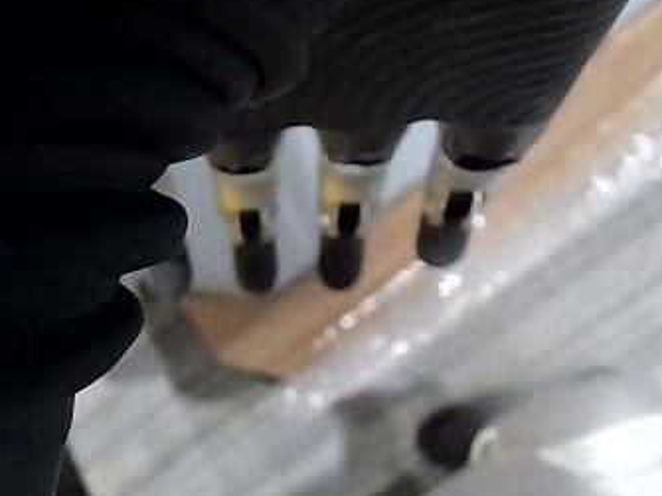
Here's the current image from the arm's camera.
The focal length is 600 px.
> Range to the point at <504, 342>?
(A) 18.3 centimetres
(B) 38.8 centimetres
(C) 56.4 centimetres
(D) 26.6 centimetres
C
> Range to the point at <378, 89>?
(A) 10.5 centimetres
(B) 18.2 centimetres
A
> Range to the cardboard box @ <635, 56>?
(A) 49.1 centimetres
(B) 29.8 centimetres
A
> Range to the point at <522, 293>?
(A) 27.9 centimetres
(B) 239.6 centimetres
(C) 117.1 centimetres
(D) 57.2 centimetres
D
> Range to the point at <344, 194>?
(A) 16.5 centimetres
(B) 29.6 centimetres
A
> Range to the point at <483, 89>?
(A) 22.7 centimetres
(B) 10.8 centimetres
B
